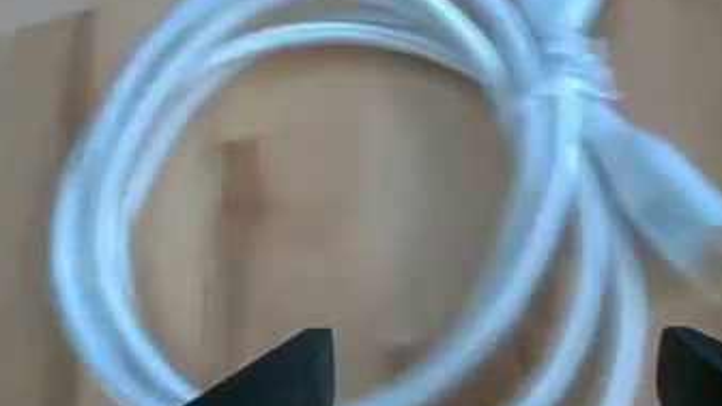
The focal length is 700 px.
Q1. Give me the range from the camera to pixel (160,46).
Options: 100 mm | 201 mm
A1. 201 mm

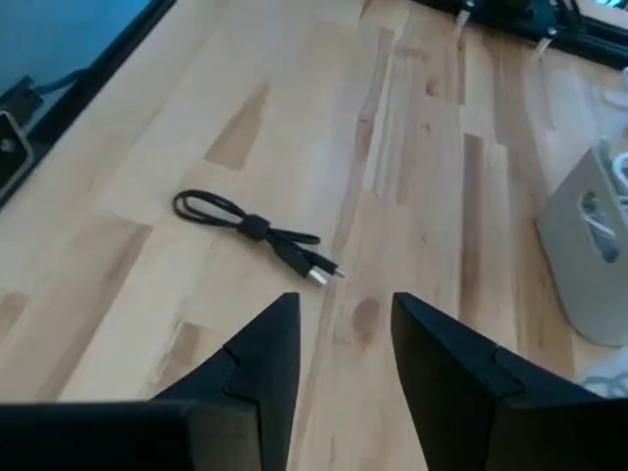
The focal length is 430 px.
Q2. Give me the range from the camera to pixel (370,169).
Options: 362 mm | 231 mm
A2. 362 mm

